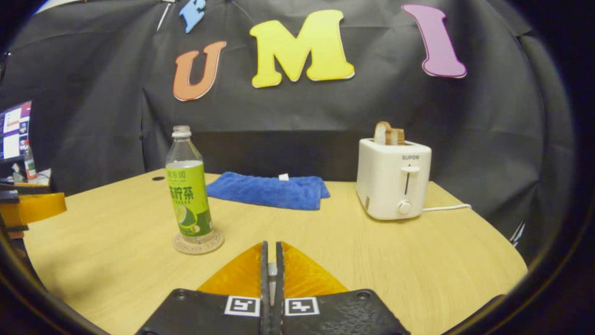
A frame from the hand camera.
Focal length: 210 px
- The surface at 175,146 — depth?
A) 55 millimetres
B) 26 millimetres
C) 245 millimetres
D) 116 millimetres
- C)
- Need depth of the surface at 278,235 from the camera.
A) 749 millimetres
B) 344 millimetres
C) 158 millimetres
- B)
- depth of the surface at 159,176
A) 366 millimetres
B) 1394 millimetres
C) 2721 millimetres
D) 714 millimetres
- D)
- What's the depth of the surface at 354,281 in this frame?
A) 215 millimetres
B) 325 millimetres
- A)
